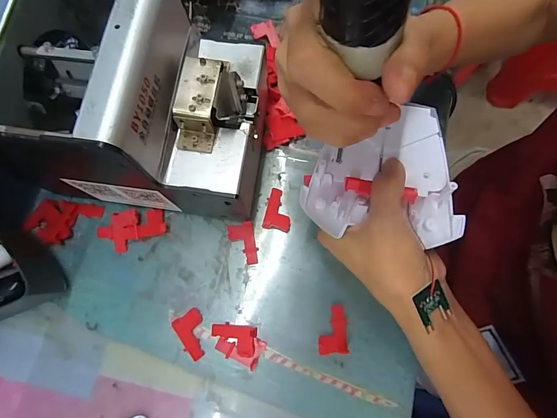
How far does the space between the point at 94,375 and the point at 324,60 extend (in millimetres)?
298

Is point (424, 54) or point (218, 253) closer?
point (424, 54)

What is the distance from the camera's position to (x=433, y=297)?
207mm

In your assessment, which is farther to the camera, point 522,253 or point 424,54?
point 522,253

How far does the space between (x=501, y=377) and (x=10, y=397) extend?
378 mm

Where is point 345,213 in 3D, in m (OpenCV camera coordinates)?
(0.046, 0.003, 0.236)

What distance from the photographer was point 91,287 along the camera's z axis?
0.966 feet

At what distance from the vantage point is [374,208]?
21.7cm

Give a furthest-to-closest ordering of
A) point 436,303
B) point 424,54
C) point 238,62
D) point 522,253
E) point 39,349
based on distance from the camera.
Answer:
point 522,253 → point 39,349 → point 238,62 → point 436,303 → point 424,54

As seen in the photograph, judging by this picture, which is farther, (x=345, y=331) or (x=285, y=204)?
(x=285, y=204)

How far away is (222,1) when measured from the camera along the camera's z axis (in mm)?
372

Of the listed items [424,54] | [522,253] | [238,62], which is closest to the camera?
[424,54]

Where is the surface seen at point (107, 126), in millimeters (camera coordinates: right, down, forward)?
(-88, -42, 173)

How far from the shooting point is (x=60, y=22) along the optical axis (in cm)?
23.7

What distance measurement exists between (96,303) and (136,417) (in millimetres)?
97

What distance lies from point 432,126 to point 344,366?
19.7 cm

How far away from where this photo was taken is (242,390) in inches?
10.75

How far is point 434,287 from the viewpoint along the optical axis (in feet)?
0.683

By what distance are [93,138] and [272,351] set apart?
20.8 centimetres

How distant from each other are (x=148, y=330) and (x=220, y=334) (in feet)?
0.207

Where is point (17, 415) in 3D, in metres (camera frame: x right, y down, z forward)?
(-0.211, 0.167, 0.270)

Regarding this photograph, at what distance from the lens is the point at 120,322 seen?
11.35 inches

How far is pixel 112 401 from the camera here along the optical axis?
0.273m
